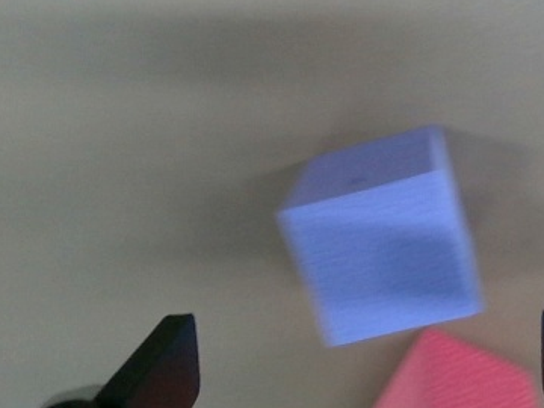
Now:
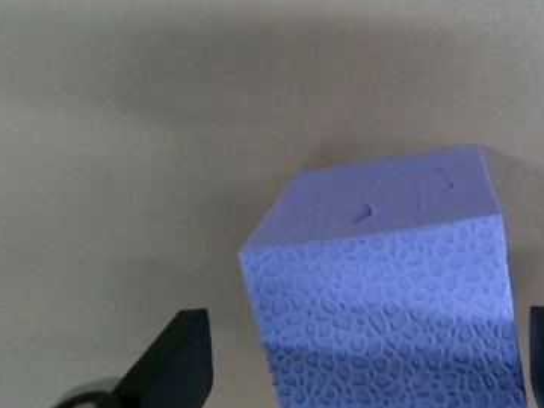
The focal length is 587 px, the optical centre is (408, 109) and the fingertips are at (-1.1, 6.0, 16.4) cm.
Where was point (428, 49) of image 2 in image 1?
[391, 39]
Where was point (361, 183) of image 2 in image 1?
[356, 159]
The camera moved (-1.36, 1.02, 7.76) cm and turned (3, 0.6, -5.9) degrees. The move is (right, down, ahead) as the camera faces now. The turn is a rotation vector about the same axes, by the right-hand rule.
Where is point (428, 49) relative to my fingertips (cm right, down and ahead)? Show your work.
Same point in image 1: (391, 39)
Lens distortion: small
Without the rotation = (391, 39) rotated by (-3, -0.6, 5.9) degrees = (391, 68)
Shift in x = 391 - 428 = -37 px
Pixels from centre = 391 - 408 = -17 px
Depth = (focal length * move right - pixels from centre * move ahead) / shift = (587 * (-1.36) - (-17) * 7.76) / (-37) = (-798.32 - (-131.92)) / (-37) = -666.4 / (-37) = 18.0 cm
Right of the camera = (x - centre x) * depth / focal length = (428 - 408) * 18.0 / 587 = 0.6 cm
Down from the camera = (y - centre y) * depth / focal length = (49 - 109) * 18.0 / 587 = -1.8 cm
From the fingertips = (right, down, depth) - fingertips = (0.6, -1.8, 18.0) - (-1.1, 6.0, 16.4) = (1.7, -7.8, 1.6) cm
Between the fingers? no
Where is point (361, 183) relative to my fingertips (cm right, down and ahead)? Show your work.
Same point in image 1: (356, 159)
Lens distortion: small
Without the rotation = (356, 159) rotated by (-3, -0.6, 5.9) degrees = (343, 184)
Shift in x = 343 - 361 = -18 px
Pixels from centre = 343 - 408 = -65 px
Depth = (focal length * move right - pixels from centre * move ahead) / shift = (587 * (-1.36) - (-65) * 7.76) / (-18) = (-798.32 - (-504.4)) / (-18) = -293.92 / (-18) = 16.3 cm
Right of the camera = (x - centre x) * depth / focal length = (361 - 408) * 16.3 / 587 = -1.3 cm
Down from the camera = (y - centre y) * depth / focal length = (183 - 109) * 16.3 / 587 = 2.1 cm
From the fingertips = (right, down, depth) - fingertips = (-1.3, 2.1, 16.3) - (-1.1, 6.0, 16.4) = (-0.2, -3.9, -0.1) cm
Between the fingers? no
